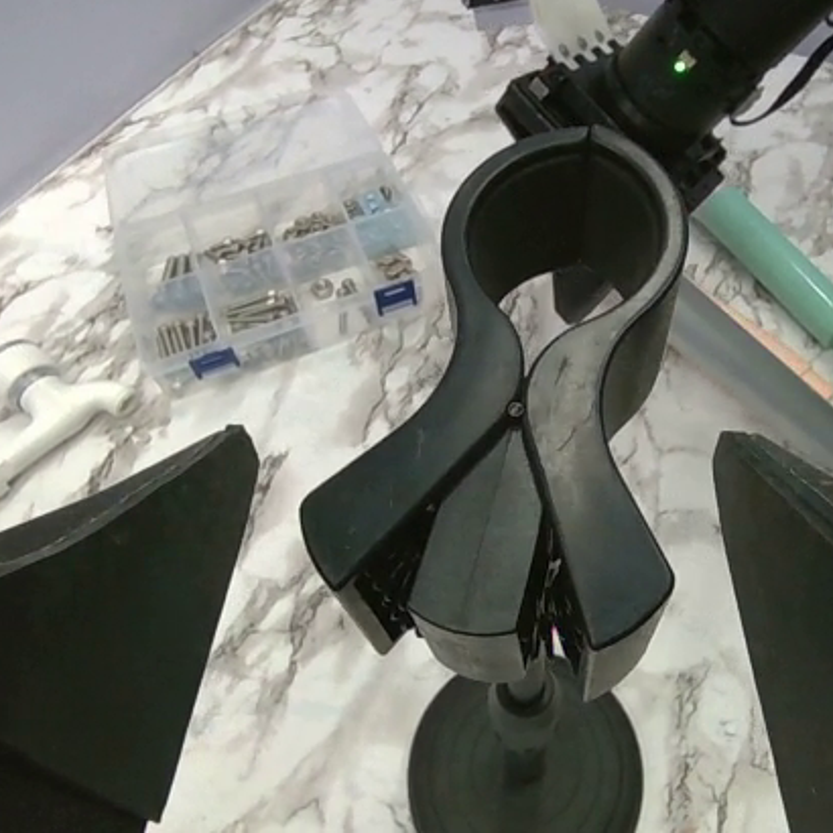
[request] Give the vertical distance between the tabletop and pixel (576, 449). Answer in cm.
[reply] 31.9
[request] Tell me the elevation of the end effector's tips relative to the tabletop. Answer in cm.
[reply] 28.9
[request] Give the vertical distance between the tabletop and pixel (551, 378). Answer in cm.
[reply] 32.0
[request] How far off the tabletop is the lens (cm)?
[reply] 42.0
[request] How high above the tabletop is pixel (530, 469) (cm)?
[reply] 31.6
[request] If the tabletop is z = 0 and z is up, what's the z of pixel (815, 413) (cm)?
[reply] 3.1
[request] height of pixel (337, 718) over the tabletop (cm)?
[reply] 0.0
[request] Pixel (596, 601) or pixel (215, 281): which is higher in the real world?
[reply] pixel (596, 601)
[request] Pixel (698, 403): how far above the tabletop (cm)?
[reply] 0.0
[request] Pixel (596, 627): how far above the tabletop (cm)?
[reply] 31.8
